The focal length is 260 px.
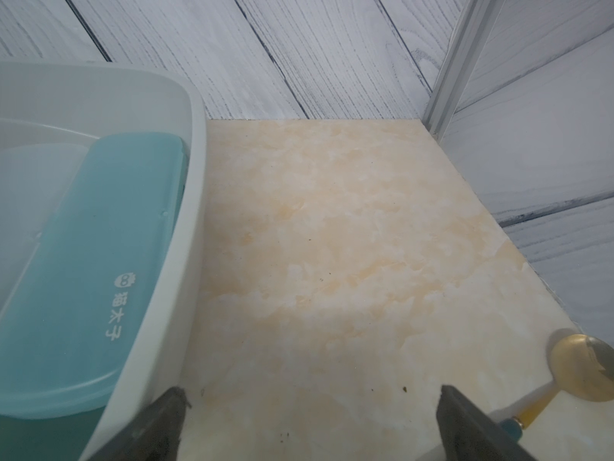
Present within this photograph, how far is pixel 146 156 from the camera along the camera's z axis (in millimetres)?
217

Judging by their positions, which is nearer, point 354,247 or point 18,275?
point 18,275

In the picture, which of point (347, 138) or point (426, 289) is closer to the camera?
point (426, 289)

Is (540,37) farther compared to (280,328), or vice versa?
(540,37)

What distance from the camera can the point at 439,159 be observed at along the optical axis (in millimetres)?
337

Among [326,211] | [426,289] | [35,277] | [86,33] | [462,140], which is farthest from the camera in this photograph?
[462,140]

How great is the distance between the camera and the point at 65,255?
15.5 centimetres

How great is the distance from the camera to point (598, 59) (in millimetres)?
245

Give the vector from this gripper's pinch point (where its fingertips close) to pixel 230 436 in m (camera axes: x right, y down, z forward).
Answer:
(-0.046, 0.055, 0.051)

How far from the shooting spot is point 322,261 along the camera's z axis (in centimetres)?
22.3

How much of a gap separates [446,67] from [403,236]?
271 mm

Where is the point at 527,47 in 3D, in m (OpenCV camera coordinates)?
(0.255, -0.196, 0.298)

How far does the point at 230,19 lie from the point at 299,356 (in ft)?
1.18

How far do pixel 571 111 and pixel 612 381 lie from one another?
0.814 ft

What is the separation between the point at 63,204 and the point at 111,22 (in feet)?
0.82

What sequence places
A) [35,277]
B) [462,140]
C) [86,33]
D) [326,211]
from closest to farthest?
[35,277] → [326,211] → [86,33] → [462,140]

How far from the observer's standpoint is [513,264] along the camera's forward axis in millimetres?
234

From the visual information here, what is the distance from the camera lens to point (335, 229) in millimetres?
248

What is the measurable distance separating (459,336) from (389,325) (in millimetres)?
53

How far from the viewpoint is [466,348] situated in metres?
0.18

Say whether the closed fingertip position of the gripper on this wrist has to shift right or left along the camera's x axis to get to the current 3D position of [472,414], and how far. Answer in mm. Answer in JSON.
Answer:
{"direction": "right", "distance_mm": 46}

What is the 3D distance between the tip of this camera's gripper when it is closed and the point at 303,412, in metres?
0.08

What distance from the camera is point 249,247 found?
22.8cm

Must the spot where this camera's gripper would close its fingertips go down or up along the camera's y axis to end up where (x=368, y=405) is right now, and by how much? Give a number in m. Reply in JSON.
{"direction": "down", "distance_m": 0.049}

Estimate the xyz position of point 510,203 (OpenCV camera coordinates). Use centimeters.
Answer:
(27.3, -3.4, 33.9)

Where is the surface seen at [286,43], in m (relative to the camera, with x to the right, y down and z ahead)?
(-0.026, -0.223, 0.340)

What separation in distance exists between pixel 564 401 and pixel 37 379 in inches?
11.77
